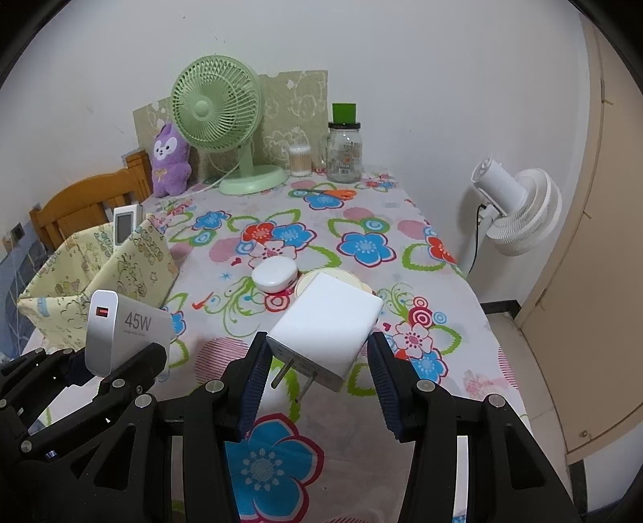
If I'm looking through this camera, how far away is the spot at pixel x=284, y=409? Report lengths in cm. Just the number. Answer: 17.5
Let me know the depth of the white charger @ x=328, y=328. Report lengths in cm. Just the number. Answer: 10.7
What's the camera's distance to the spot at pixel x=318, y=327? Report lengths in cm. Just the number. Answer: 10.7
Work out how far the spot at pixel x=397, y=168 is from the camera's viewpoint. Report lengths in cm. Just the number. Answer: 64.6
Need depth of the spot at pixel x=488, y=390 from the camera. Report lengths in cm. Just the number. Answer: 16.8
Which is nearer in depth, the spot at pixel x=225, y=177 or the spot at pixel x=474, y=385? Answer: spot at pixel x=474, y=385
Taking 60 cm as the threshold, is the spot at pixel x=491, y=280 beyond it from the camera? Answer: Yep
